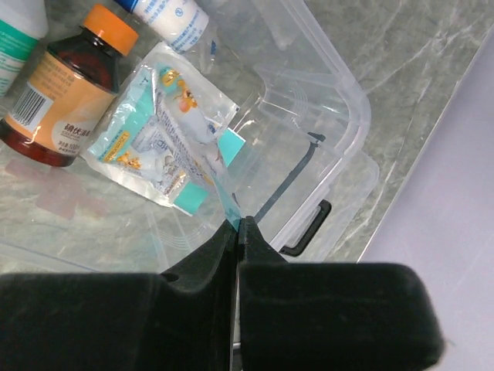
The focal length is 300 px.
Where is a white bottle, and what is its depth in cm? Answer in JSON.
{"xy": [23, 17], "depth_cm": 15.5}
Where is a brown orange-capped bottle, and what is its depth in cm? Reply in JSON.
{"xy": [72, 86], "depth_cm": 17.4}
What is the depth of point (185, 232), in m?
0.307
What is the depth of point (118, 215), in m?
0.268
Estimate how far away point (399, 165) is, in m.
0.418
